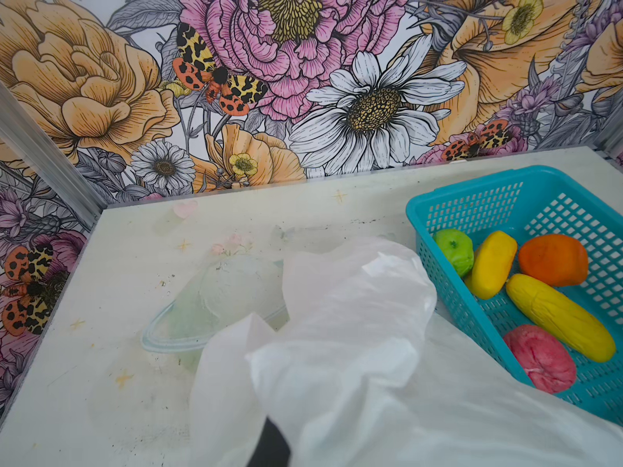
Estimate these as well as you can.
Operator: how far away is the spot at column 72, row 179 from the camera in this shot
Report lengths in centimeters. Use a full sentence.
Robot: From the lens, the spot at column 72, row 179 is about 51.7 centimeters away.
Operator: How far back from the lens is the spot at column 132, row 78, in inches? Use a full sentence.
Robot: Along the camera's viewing axis, the spot at column 132, row 78 is 16.3 inches out.
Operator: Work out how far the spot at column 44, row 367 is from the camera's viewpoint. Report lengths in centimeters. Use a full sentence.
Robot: The distance between the lens and the spot at column 44, row 367 is 38.1 centimeters.
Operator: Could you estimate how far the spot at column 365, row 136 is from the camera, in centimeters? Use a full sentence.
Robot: The spot at column 365, row 136 is at a depth of 55.7 centimeters.
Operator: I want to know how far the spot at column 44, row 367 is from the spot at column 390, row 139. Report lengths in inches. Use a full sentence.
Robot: Measured in 3D, the distance from the spot at column 44, row 367 to the spot at column 390, row 139 is 28.1 inches.
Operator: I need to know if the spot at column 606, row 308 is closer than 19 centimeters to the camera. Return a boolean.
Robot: false
